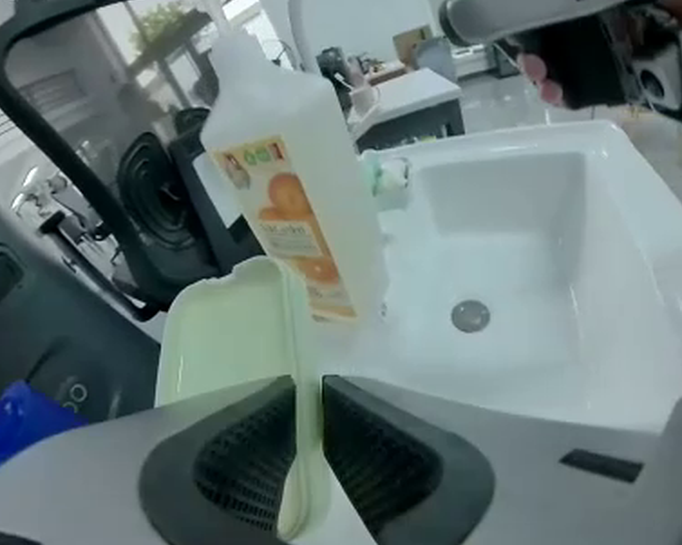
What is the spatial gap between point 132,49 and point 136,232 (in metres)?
0.367

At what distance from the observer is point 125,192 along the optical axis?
1.391ft

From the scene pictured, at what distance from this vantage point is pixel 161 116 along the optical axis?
1.439 ft

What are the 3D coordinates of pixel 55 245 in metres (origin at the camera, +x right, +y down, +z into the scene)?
(-0.699, -0.050, 0.465)

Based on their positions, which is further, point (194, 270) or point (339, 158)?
point (194, 270)

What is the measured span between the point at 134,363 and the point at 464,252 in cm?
57.4

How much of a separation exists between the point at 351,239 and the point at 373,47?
495.5 cm

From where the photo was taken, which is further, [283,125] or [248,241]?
[248,241]

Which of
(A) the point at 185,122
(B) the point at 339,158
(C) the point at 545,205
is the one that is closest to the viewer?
(B) the point at 339,158

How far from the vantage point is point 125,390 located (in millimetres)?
306

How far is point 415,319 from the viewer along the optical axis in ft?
1.431

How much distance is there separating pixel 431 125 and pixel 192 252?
0.901 m

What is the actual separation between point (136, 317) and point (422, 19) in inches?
210.72

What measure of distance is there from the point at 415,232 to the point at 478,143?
197 mm

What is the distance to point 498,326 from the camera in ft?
1.271

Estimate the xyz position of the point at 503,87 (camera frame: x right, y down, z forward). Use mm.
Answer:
(2329, -2475, 3064)

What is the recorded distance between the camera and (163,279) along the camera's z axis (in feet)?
1.729

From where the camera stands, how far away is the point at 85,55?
0.250 meters

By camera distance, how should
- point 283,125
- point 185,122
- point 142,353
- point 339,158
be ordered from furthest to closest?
point 185,122 → point 142,353 → point 339,158 → point 283,125

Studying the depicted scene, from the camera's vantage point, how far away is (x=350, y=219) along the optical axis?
22.4 cm

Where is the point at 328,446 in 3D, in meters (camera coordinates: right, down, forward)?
(-0.004, 0.074, 0.108)

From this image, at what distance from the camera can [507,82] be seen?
3.174 meters

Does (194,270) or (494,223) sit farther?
(194,270)
